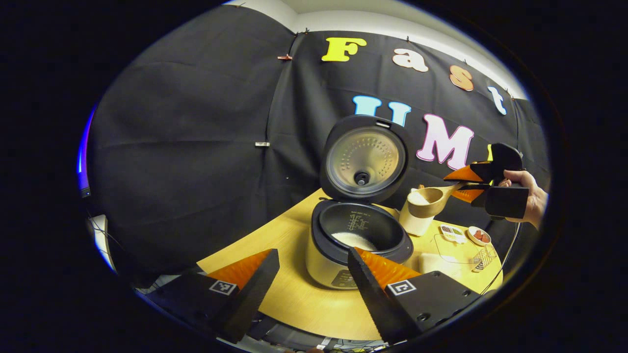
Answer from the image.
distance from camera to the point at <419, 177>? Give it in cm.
Looks like 73.7 cm.
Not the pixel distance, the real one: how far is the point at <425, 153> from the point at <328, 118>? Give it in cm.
That's roughly 59.4 cm.
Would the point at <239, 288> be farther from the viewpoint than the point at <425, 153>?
no
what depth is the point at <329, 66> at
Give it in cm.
Depth: 75.6 cm.
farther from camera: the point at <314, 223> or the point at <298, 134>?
The point at <298, 134> is the more distant one.
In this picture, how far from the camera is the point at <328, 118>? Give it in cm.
Approximately 84.8 cm.
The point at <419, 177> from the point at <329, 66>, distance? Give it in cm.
Just about 94.4 cm.
